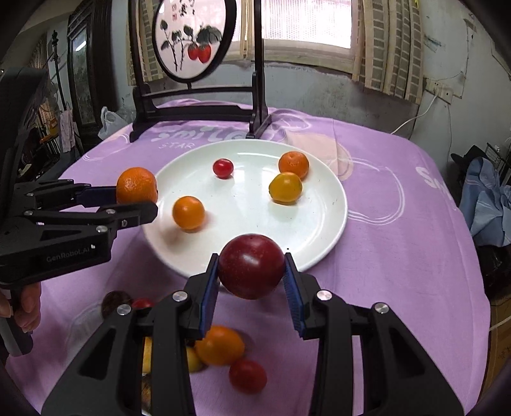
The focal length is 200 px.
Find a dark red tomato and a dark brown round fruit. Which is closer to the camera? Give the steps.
Dark red tomato: pixel (251, 262), depth ≈ 10.0 cm
Dark brown round fruit: pixel (116, 298), depth ≈ 14.5 cm
Compare the depths: 10.0 < 14.5
Closer: dark red tomato
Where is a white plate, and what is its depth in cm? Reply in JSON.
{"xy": [307, 228], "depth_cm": 21.8}
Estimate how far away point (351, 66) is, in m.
0.641
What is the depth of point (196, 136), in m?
0.400
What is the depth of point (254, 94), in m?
0.341
